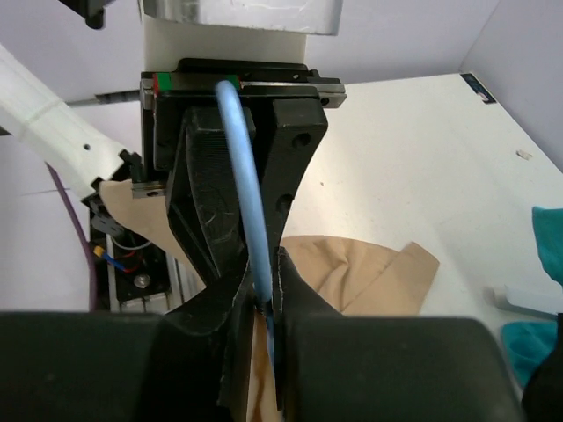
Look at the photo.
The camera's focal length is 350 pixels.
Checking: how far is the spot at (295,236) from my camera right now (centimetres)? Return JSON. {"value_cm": 53.6}
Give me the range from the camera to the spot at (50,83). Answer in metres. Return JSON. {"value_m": 0.593}
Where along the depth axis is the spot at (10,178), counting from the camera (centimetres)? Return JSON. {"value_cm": 53.8}
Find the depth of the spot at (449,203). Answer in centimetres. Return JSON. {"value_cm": 60.6}
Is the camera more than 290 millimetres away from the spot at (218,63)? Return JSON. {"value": false}
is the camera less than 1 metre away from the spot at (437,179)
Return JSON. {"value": true}
